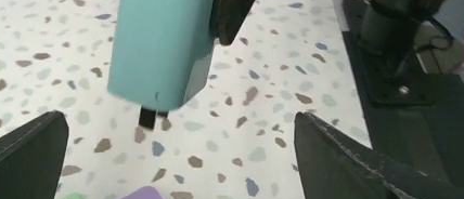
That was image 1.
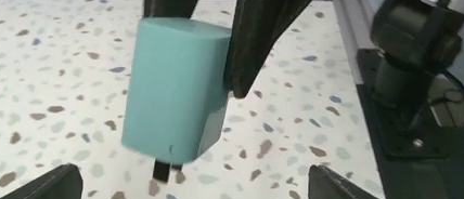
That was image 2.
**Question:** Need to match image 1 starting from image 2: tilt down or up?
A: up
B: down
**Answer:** B

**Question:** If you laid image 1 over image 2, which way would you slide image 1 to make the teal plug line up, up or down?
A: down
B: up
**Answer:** A

